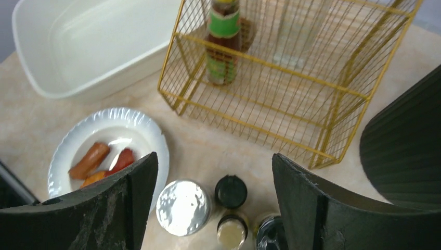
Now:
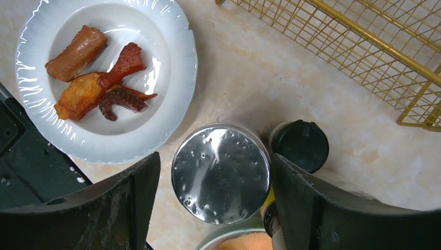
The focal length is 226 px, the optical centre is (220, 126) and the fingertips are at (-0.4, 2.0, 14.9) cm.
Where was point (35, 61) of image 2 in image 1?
[61, 170]
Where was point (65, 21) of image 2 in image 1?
[83, 141]
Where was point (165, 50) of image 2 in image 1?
[148, 148]
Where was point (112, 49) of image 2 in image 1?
[112, 154]
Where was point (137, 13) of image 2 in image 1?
[129, 130]
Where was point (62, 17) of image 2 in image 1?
[81, 139]
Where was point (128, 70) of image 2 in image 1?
[124, 166]
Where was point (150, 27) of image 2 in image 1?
[137, 136]
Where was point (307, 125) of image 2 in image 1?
[230, 176]
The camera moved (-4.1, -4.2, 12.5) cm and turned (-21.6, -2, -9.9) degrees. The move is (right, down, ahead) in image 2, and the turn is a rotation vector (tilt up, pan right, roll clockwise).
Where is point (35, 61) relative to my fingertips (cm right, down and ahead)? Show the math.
Match in image 1: (61, 170)
Lens distortion: small
Corrected for the turn = (61, 170) rotated by (21.6, 2, 9.9) degrees = (72, 57)
Parallax in x = 72 − 35 = 37 px
Pixels from centre = 72 − 220 = -148 px
Depth = (focal length × move right − pixels from centre × move ahead) ÷ parallax = (226 × (-4.1) − (-148) × 12.5) ÷ 37 = (-926.6 − (-1850)) ÷ 37 = 923.4 ÷ 37 = 25.0 cm
Right of the camera ≈ -20.8 cm
Down from the camera ≈ -7.3 cm
From the fingertips = (right, down, depth) − fingertips = (-20.8, -7.3, 25.0) − (-0.4, 2.0, 14.9) = (-20.4, -9.3, 10.1) cm
Would the fingertips close on that exact spot? no
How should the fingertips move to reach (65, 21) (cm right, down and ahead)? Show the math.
Match in image 1: (83, 141)
Lens distortion: small
Corrected for the turn = (83, 141) rotated by (21.6, 2, 9.9) degrees = (92, 29)
Parallax in x = 92 − 65 = 27 px
Pixels from centre = 92 − 220 = -128 px
Depth = (focal length × move right − pixels from centre × move ahead) ÷ parallax = (226 × (-4.1) − (-128) × 12.5) ÷ 27 = (-926.6 − (-1600)) ÷ 27 = 673.4 ÷ 27 = 24.9 cm
Right of the camera ≈ -17.4 cm
Down from the camera ≈ -11.7 cm
From the fingertips = (right, down, depth) − fingertips = (-17.4, -11.7, 24.9) − (-0.4, 2.0, 14.9) = (-17.0, -13.7, 10.0) cm
Would the fingertips close on that exact spot? no
